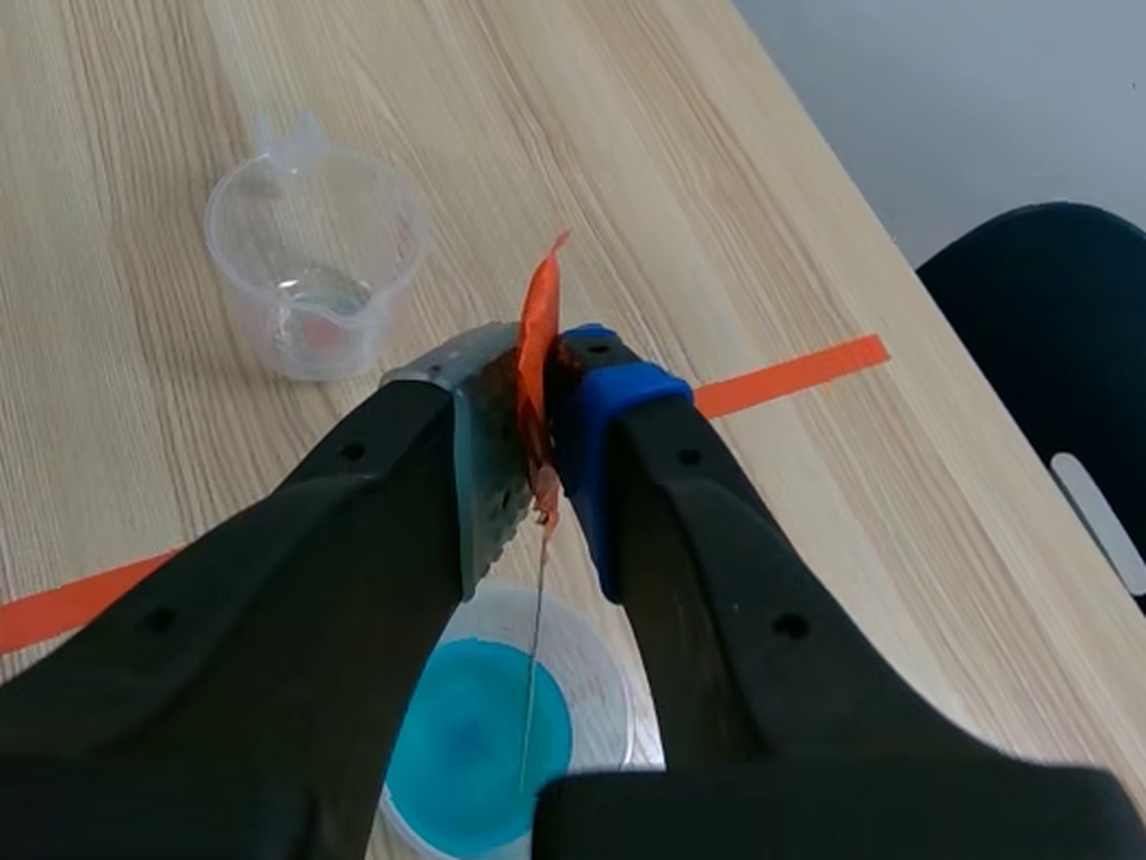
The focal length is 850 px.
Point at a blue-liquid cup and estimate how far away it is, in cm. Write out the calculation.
Pixel: (459, 802)
Opposite edges: (394, 828), (596, 634)
Size in pixels = √((596 − 394)² + (828 − 634)²) = 280 px
True size ≈ 11.5 cm
Depth = focal length × true size ÷ size in pixels = 850 × 11.5 ÷ 280 = 34.9 cm
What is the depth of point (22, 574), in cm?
34.7
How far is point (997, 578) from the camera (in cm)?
48.8
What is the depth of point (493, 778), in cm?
35.2
